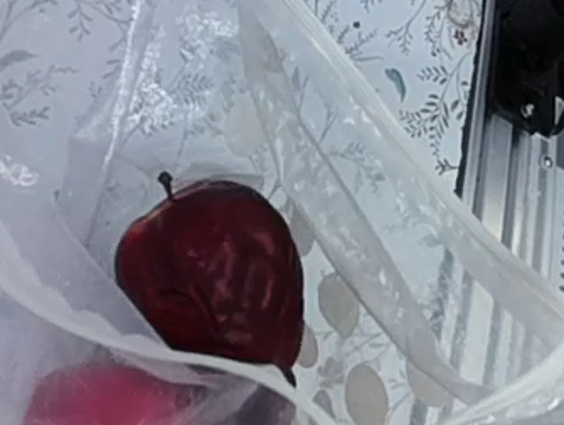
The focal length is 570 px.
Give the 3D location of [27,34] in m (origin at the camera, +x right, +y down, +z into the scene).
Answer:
(-0.163, -0.108, 0.328)

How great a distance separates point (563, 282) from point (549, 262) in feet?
0.067

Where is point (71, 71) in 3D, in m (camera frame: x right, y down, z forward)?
(-0.131, -0.083, 0.330)

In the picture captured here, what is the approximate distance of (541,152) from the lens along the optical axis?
0.441 meters

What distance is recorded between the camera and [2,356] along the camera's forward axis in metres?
0.262

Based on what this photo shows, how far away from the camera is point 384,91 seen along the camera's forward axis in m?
0.405

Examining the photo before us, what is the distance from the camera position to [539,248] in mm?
408

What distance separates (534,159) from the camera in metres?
0.435

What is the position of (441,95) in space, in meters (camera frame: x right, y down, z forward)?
(0.123, -0.090, 0.424)

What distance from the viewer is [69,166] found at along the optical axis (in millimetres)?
312

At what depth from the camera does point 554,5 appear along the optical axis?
40.9cm

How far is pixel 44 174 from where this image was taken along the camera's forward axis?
0.306m

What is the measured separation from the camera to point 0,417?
260 mm
